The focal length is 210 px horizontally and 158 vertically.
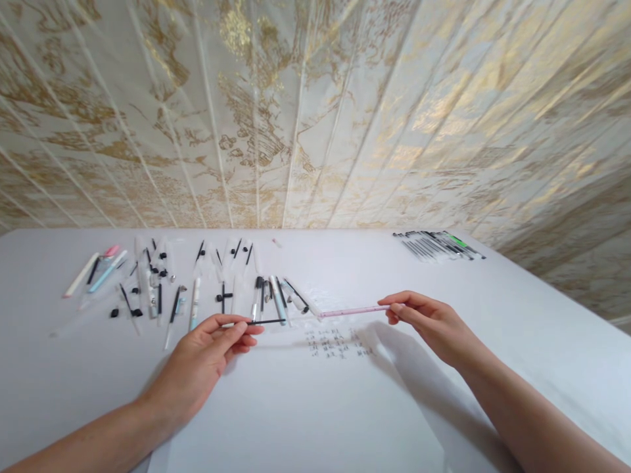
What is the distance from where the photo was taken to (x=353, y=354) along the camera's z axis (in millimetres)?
309

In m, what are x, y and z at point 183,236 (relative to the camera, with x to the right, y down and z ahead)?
(-0.312, 0.001, 0.453)

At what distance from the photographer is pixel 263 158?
377 mm

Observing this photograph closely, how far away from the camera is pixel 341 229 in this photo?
24.74 inches

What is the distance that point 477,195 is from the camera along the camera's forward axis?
65.6 centimetres

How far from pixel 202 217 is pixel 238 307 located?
29.6 cm

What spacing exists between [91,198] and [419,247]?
789mm

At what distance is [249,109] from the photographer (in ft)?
1.005

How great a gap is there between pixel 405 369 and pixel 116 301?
0.459m

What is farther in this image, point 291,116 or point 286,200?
point 286,200

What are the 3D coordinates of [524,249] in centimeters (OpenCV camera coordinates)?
(89.9, 7.4, 101.7)

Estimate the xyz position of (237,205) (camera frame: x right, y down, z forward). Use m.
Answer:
(-0.182, -0.096, 0.458)

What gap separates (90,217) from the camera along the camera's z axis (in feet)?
1.320

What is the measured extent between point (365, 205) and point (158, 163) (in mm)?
467

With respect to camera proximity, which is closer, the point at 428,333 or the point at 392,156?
the point at 428,333

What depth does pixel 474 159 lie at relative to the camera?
1.663ft

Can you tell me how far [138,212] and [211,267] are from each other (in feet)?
0.792

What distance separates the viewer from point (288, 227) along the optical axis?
56.6cm

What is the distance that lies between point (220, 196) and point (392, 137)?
367mm

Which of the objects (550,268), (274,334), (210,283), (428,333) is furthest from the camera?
(550,268)

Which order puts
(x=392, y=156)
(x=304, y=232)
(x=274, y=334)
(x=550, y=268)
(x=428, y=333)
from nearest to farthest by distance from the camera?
(x=428, y=333) < (x=274, y=334) < (x=392, y=156) < (x=304, y=232) < (x=550, y=268)

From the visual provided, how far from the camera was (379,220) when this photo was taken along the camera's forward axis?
2.094ft

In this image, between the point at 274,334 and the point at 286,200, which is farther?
the point at 286,200
